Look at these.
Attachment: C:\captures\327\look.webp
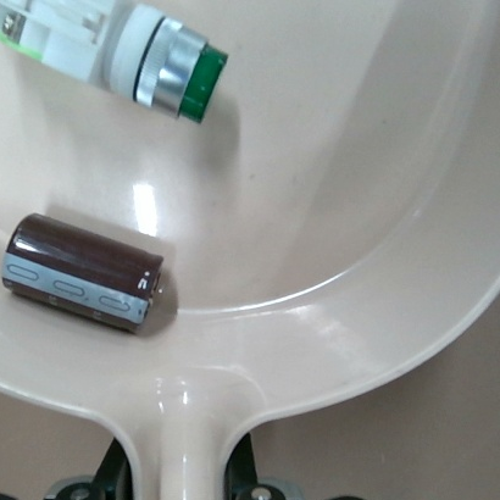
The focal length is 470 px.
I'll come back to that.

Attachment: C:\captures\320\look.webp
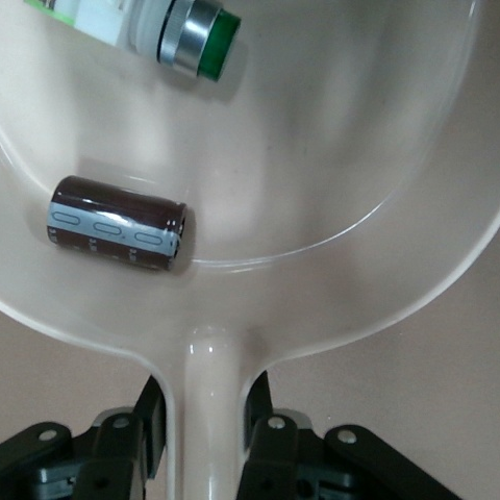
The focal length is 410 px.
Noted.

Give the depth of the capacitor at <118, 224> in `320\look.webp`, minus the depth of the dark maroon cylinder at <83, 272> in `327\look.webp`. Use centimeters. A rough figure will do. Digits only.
-6

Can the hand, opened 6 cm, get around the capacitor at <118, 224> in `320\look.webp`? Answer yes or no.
Yes

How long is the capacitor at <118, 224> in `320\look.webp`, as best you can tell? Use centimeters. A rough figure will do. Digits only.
6

